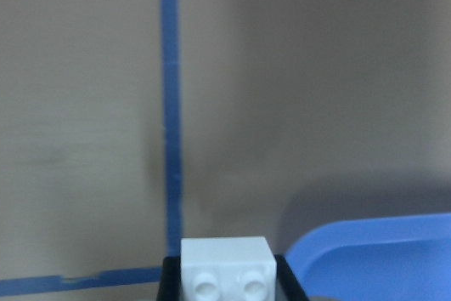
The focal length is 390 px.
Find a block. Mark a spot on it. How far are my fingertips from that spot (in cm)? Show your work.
Where the fingertips would meet: pixel (223, 280), depth ≈ 16.0 cm
Block: pixel (228, 273), depth ≈ 13.8 cm
Ahead = object depth - fingertip depth = 13.8 - 16.0 = -2.2 cm
Right of the fingertips ≈ 0.0 cm
Down from the fingertips ≈ -1.1 cm
Straight-line distance = √(ahead² + right² + down²) = √((-2.2)² + 0.0² + (-1.1)²) = 2.5 cm
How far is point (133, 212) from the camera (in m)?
0.233
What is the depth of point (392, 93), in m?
0.234
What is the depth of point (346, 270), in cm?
24.2
